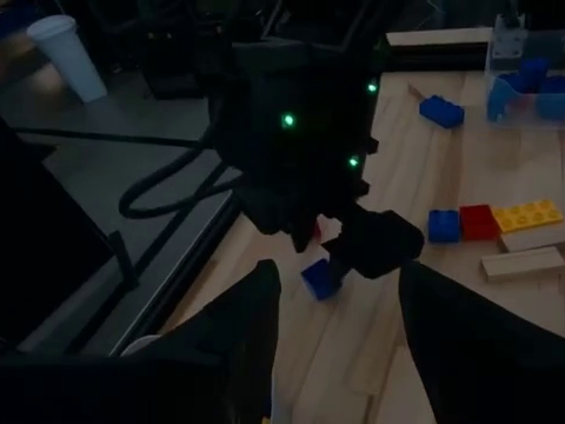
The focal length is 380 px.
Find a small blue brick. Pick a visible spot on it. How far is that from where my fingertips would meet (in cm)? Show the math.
Where the fingertips would meet: at (345, 281), depth ≈ 11.0 cm
Small blue brick: at (439, 110), depth ≈ 57.9 cm
Forward = object depth - fingertip depth = 57.9 - 11.0 = 46.9 cm
Right of the fingertips ≈ 18.8 cm
Down from the fingertips ≈ -17.9 cm
Straight-line distance = √(forward² + right² + down²) = √(46.9² + 18.8² + (-17.9)²) = 53.6 cm
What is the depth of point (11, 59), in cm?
365.3
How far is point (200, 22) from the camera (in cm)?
245.2
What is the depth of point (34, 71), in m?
4.05
